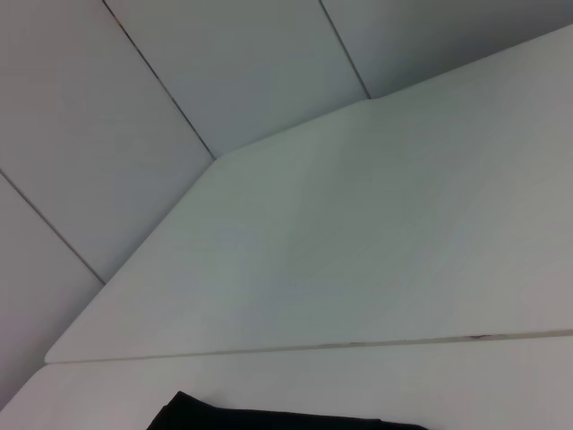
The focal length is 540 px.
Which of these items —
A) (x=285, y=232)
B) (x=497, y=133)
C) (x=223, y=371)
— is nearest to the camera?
(x=223, y=371)

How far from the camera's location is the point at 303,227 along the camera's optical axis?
71.8cm

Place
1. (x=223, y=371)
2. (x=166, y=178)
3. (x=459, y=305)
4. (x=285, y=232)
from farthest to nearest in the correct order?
(x=166, y=178) > (x=285, y=232) > (x=223, y=371) > (x=459, y=305)

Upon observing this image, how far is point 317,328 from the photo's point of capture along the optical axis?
0.53m

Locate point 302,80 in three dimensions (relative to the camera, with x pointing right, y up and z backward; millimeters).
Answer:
(20, 259, -1026)

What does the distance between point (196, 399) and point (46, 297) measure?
1.631 feet

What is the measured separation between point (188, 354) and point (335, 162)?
37.3 cm

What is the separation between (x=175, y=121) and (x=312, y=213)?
21.50 inches

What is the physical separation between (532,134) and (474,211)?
0.13 metres

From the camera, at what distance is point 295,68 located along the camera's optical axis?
39.96 inches

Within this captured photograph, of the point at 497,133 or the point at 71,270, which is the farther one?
the point at 71,270

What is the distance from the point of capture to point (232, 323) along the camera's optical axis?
625 millimetres

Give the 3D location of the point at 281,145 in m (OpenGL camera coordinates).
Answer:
(-0.019, 0.139, -1.047)

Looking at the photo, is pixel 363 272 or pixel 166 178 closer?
pixel 363 272

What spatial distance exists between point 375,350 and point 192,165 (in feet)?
2.67

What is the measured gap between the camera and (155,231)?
1065 millimetres

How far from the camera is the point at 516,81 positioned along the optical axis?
0.73 metres

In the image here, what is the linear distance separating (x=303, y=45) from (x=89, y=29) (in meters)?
0.41

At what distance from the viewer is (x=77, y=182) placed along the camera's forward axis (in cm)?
98.8

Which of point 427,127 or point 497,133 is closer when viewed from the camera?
point 497,133

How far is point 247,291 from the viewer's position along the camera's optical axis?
0.67 meters

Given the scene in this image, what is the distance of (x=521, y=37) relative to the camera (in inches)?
34.21

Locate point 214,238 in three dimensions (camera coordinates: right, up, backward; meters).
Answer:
(-0.123, -0.034, -0.865)
